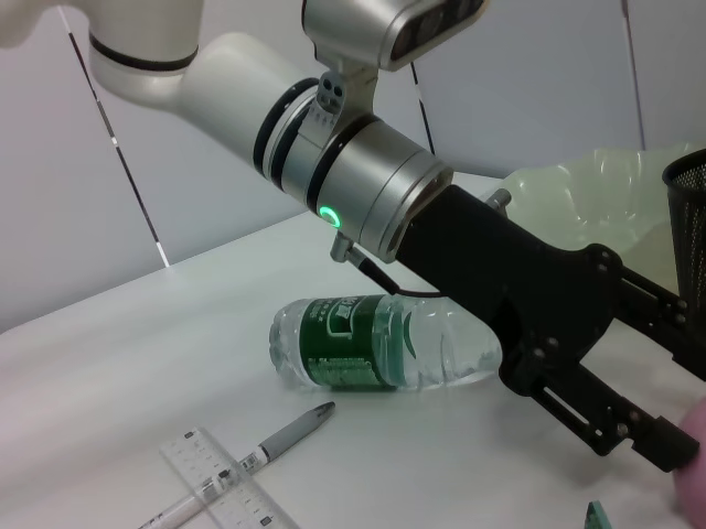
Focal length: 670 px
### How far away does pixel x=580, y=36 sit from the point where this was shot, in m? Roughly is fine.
0.61m

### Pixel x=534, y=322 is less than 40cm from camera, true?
yes

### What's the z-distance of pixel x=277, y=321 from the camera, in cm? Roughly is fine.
45cm

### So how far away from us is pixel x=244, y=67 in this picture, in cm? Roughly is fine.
32cm

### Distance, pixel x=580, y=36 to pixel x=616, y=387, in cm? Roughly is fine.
37cm

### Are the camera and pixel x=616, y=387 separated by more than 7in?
yes

